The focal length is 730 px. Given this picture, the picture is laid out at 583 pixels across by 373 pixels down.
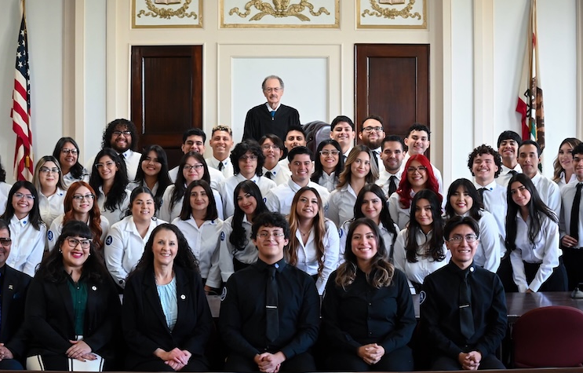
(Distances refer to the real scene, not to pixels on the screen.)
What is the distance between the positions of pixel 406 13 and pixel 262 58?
5.26 feet

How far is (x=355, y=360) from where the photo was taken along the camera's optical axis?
3693 mm

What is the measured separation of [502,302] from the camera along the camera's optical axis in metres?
3.81

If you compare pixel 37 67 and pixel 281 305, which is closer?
pixel 281 305

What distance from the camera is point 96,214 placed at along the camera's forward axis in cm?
460

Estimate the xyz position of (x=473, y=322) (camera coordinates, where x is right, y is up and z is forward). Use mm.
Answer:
(928, -693, 3803)

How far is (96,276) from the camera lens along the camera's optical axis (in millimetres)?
3819

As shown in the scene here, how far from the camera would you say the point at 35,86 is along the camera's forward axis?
7.76m

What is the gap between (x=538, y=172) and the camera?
5885 mm

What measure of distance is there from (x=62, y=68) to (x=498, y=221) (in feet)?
16.3

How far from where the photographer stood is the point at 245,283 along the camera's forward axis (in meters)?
3.84

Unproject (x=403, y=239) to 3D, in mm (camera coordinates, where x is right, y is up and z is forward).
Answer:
(676, -317, 4467)

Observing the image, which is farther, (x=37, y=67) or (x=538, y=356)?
(x=37, y=67)

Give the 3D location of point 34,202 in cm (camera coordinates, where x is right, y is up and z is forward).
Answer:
(-162, -10, 456)

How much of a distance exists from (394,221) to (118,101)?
3955 mm

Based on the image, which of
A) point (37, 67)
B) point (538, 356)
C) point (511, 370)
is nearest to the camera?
point (511, 370)

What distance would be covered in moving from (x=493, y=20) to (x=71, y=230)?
18.6 ft

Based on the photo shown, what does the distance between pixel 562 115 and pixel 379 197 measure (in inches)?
170

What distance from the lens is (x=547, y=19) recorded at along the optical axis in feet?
26.1

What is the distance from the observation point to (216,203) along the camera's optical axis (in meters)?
5.16

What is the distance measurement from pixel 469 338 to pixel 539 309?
14.9 inches

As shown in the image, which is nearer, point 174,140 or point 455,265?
point 455,265

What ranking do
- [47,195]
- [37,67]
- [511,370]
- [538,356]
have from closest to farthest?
[511,370]
[538,356]
[47,195]
[37,67]
